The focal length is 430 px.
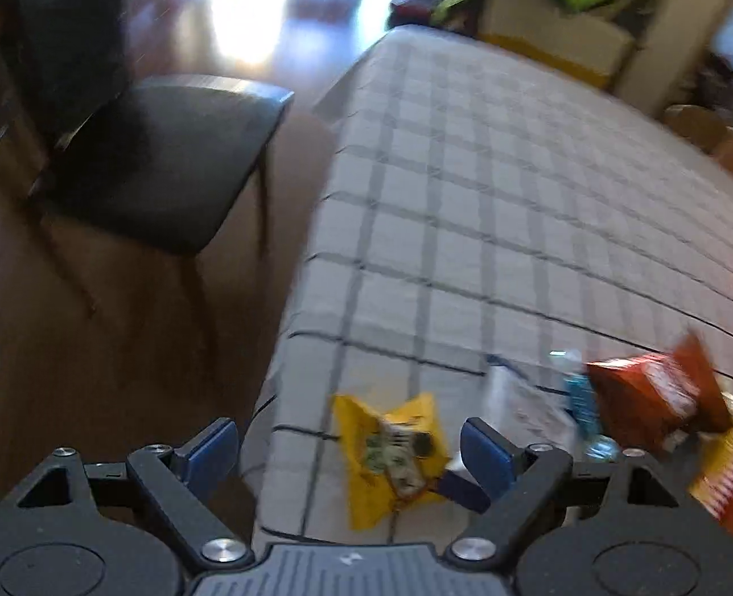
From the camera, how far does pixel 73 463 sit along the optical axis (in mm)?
75

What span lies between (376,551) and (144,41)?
2.444 meters

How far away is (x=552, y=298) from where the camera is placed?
9.99 inches

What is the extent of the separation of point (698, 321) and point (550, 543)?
34.5 centimetres

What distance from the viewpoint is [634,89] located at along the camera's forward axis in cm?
170.1

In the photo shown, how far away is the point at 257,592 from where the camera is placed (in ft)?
0.154

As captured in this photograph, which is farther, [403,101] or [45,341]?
[45,341]

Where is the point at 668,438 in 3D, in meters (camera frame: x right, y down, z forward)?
(0.160, 0.071, 0.175)

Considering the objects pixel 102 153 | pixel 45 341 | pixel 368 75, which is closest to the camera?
pixel 368 75

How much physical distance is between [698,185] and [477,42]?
1.578m

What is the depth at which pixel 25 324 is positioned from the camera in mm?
860

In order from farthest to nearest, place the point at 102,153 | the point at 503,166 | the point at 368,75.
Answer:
the point at 102,153
the point at 368,75
the point at 503,166

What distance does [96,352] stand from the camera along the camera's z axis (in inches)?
34.53

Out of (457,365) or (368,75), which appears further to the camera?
(368,75)

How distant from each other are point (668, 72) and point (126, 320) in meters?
2.576

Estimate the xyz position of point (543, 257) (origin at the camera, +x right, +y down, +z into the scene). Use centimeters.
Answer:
(11.9, -2.8, 27.1)

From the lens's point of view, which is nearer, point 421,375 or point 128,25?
point 421,375

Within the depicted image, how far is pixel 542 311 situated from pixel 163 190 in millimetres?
579

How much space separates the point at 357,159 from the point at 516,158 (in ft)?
0.448

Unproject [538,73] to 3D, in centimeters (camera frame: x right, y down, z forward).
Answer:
(20.7, -27.2, 43.3)

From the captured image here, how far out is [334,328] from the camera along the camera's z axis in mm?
211

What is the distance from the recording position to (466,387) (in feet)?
0.690

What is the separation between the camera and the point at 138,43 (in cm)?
169.0
